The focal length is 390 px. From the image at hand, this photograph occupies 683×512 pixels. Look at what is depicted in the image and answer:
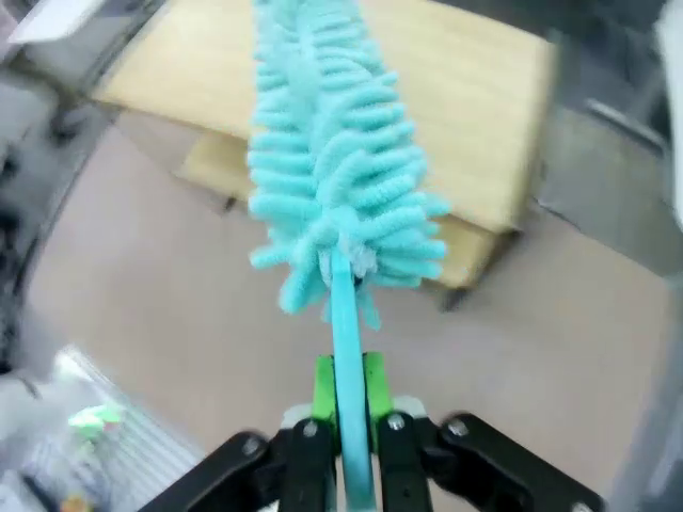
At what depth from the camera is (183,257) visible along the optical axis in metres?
0.63

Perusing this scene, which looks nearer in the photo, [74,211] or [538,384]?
[538,384]

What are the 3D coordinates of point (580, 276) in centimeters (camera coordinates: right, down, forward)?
(35.4, 1.3, 48.4)

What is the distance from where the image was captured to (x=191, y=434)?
21.60 inches

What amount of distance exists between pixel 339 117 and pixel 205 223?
52.2 centimetres

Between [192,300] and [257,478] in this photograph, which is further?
[192,300]

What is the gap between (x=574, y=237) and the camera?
1.633 feet

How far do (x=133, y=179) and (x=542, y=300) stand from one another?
2.511 ft

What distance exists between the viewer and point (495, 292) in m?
0.52

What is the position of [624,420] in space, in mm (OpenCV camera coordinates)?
(416, 219, 413)

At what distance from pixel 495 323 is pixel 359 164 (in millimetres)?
441

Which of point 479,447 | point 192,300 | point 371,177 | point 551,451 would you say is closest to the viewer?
point 479,447

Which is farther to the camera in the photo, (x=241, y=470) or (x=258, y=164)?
(x=258, y=164)

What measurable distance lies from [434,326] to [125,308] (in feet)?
1.75

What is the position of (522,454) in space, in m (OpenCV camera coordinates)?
(0.047, 0.047, 0.082)

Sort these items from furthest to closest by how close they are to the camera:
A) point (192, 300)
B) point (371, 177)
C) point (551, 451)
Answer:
1. point (192, 300)
2. point (551, 451)
3. point (371, 177)

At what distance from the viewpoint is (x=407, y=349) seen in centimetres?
54.1

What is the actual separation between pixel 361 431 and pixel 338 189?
0.284 feet

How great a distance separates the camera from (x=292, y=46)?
16.3 cm

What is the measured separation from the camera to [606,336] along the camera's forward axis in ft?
1.48

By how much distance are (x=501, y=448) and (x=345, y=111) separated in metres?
0.13

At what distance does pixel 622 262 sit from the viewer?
0.47m

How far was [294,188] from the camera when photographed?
0.16 meters
